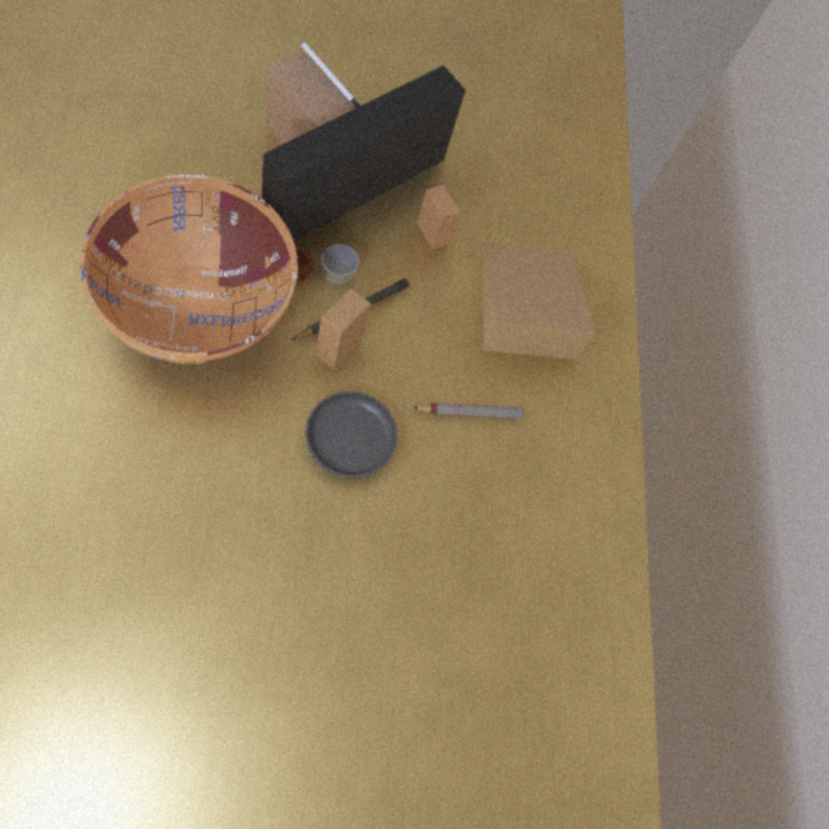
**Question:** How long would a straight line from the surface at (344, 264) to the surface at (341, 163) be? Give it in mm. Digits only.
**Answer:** 102

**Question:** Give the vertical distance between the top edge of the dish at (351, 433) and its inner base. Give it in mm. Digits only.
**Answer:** 10

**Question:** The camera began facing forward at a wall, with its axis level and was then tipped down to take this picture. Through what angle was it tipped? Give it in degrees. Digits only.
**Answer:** 65

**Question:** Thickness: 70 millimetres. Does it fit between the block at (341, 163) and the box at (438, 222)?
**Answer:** no

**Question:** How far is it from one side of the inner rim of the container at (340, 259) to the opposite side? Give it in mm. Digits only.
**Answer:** 33

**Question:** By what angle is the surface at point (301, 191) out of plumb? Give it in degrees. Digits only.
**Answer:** 0

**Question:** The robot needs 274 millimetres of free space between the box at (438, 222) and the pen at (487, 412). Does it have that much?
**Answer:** no

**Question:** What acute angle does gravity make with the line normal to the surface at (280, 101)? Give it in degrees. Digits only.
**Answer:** 90

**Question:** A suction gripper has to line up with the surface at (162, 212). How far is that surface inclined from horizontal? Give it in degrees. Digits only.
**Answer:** 58

